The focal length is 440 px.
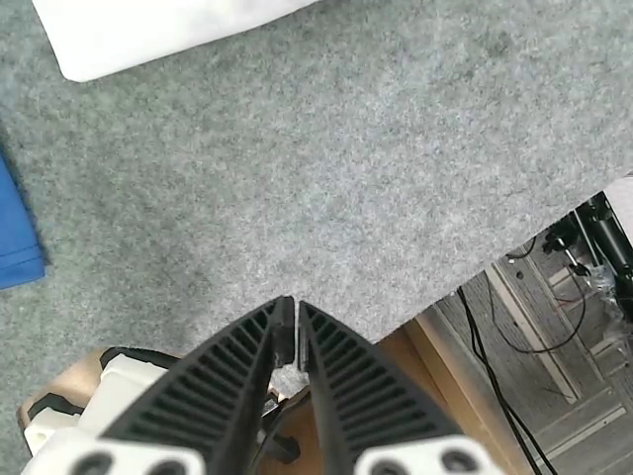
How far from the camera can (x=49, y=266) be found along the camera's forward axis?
23.5 centimetres

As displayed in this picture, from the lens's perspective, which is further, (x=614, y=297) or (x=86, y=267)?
(x=614, y=297)

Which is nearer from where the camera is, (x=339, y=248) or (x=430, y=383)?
(x=339, y=248)

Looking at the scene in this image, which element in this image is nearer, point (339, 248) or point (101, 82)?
point (101, 82)

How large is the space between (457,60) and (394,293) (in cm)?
13.0

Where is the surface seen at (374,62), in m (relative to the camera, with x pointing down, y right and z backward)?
(-0.087, 0.024, -0.223)

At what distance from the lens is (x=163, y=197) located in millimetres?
231

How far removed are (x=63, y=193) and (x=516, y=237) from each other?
0.808 feet

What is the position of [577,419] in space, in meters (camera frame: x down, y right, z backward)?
(0.510, 0.709, -1.260)

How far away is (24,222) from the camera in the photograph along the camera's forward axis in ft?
0.739

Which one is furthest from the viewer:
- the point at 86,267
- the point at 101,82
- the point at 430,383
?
the point at 430,383

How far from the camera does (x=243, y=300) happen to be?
9.93 inches

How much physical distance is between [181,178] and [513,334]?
1.116m

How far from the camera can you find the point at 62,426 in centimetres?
25.0

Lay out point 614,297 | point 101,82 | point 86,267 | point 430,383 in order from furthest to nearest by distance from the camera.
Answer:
1. point 614,297
2. point 430,383
3. point 86,267
4. point 101,82

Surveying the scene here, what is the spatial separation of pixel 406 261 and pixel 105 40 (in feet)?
0.602

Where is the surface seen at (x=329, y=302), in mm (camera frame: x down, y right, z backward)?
(37, 2, -259)

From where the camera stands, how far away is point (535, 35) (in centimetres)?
22.7

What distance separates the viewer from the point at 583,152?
0.814ft

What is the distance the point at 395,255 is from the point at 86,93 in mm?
178

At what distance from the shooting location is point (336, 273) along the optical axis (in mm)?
254

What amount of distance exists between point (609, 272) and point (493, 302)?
261 millimetres

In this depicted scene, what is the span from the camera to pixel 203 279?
0.807ft
